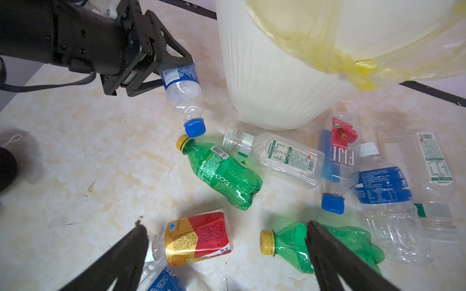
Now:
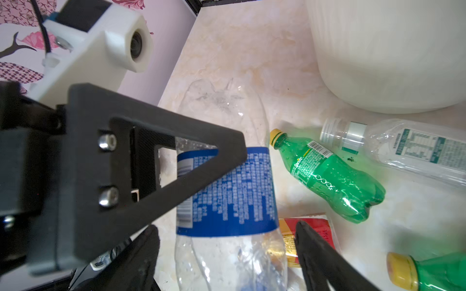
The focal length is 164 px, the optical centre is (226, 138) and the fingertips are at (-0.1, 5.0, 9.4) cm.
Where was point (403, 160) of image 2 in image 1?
[271, 161]
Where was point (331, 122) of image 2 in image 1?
[231, 131]
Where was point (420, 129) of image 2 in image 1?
[281, 141]
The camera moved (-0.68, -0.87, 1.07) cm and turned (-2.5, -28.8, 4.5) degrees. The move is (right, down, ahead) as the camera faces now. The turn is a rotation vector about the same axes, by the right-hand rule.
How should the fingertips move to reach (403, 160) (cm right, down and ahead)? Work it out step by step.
Match in image 1: (271, 161)
Lens distortion: small
Corrected for the turn = (271, 161) rotated by (2.5, 28.8, -4.5) degrees = (387, 151)
Shift in x = 387 - 403 = -16 px
Pixels from centre = 387 - 226 = 161 px
Depth = (focal length * move right - pixels from centre * move ahead) / shift = (164 * (-0.68) - 161 * 1.07) / (-16) = (-111.52 - 172.27) / (-16) = -283.79 / (-16) = 17.7 cm
Right of the camera: about 19.2 cm
Down from the camera: about 2.2 cm
From the fingertips = (right, down, depth) - fingertips = (19.2, 2.2, 17.7) - (-0.1, 5.0, 9.4) = (19.3, -2.8, 8.3) cm
Between the fingers? no
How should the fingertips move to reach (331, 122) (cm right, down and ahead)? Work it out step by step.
Match in image 1: (231, 131)
Lens distortion: small
Corrected for the turn = (231, 131) rotated by (2.5, 28.8, -4.5) degrees = (322, 118)
Shift in x = 322 - 331 = -9 px, too small to triangulate
Depth: about 23.7 cm
Right of the camera: about 15.3 cm
Down from the camera: about -2.2 cm
From the fingertips = (right, down, depth) - fingertips = (15.3, -2.2, 23.7) - (-0.1, 5.0, 9.4) = (15.4, -7.2, 14.3) cm
Between the fingers? no
